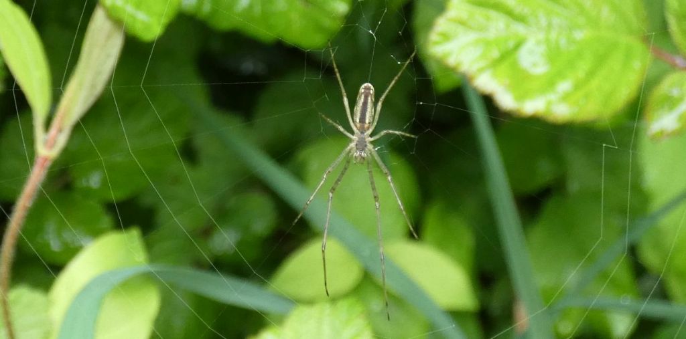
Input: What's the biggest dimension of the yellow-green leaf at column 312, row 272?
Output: 0.017 m.
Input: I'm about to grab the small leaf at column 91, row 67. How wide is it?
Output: 0.006 m.
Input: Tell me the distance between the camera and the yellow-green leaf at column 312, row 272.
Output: 0.173 m.
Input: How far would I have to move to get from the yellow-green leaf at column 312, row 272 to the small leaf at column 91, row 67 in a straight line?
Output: 0.055 m.
